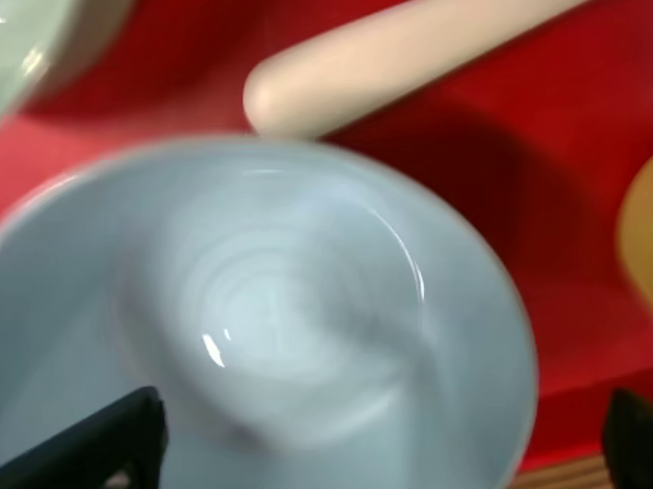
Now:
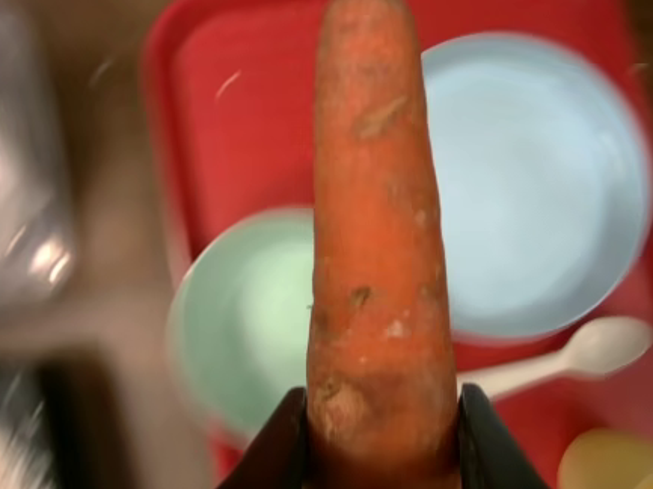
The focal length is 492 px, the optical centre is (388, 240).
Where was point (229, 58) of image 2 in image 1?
out of view
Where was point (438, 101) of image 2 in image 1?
out of view
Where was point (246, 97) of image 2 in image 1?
out of view
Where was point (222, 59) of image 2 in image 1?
out of view
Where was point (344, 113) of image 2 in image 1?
moved
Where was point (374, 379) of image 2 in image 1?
moved
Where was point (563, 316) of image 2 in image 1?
out of view
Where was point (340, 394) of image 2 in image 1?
moved
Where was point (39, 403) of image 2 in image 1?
out of view
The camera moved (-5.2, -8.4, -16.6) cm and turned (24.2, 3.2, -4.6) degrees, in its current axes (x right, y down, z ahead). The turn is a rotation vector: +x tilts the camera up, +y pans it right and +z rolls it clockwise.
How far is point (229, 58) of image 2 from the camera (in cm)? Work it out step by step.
In image 1: out of view, so can't triangulate
Depth: about 30.6 cm
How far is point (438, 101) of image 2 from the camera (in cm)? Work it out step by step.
In image 1: out of view, so can't triangulate
Depth: about 30.9 cm
